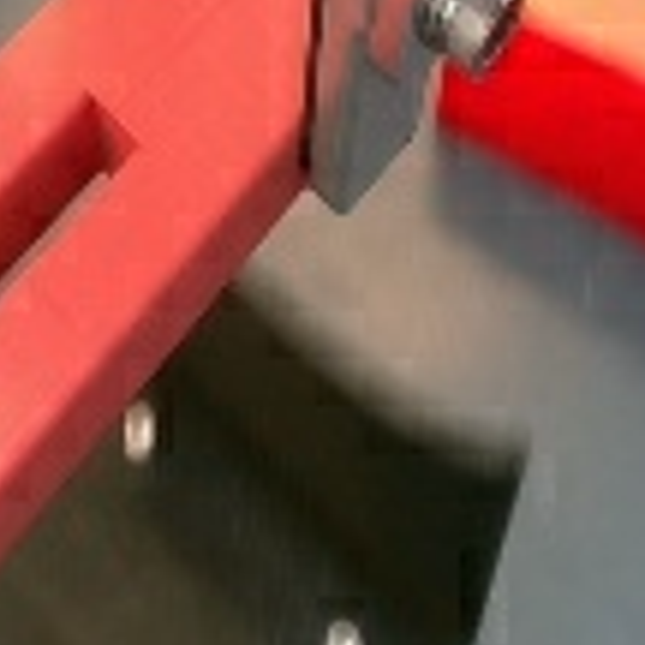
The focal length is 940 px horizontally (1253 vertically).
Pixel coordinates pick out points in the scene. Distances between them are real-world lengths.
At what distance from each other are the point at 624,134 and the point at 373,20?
0.21 metres

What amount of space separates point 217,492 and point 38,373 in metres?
0.15

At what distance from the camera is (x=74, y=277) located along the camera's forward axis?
127 mm

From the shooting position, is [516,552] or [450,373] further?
[450,373]

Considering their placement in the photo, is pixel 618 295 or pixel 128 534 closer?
pixel 128 534

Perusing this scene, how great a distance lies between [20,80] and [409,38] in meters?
0.06

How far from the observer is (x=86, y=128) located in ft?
0.46

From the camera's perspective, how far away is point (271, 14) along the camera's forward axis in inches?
5.72

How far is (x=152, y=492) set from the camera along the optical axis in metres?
0.27

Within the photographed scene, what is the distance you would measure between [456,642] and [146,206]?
0.15 meters

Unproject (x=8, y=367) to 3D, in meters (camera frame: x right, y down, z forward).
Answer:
(-0.042, 0.005, 0.122)

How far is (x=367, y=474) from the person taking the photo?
0.799 ft

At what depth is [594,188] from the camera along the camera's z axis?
329mm

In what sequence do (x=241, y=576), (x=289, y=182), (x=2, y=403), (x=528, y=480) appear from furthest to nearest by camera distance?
(x=528, y=480) → (x=241, y=576) → (x=289, y=182) → (x=2, y=403)

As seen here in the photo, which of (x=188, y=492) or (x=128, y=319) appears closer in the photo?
(x=128, y=319)

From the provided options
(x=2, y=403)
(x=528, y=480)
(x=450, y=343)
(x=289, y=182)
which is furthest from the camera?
(x=450, y=343)

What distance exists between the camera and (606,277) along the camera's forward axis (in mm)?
322

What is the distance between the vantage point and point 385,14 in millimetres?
118

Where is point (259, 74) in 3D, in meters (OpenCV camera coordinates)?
(-0.010, -0.029, 0.141)

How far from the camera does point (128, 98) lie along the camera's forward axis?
13.8 cm

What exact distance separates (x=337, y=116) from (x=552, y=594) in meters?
0.17

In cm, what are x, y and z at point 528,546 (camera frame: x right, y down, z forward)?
(5.7, 4.7, 27.6)
